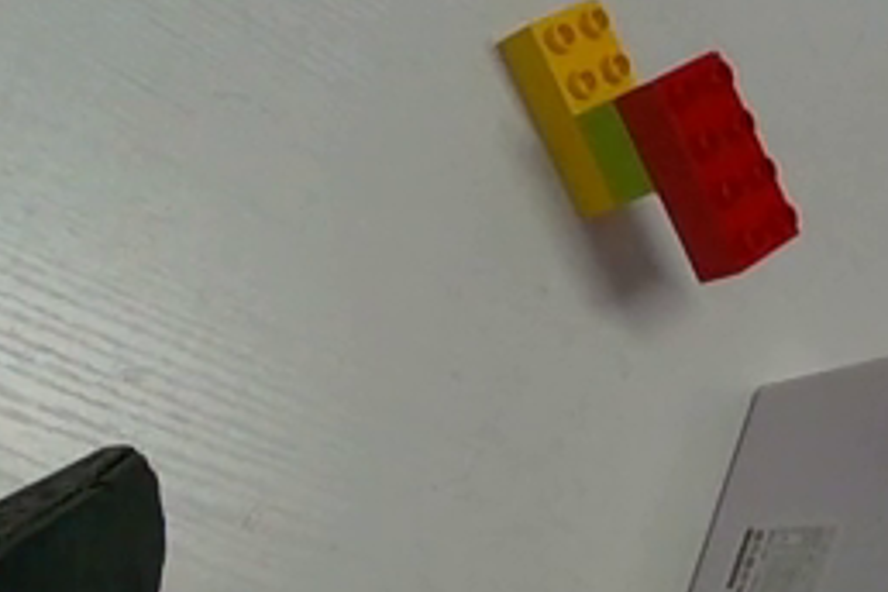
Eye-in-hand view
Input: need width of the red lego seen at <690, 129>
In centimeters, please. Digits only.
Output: 3.6
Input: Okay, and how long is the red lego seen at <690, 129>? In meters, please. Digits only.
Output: 0.061
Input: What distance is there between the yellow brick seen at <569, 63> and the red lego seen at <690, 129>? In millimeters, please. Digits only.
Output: 51
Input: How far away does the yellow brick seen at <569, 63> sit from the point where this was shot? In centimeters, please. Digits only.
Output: 42.9
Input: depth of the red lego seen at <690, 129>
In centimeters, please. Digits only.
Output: 40.3
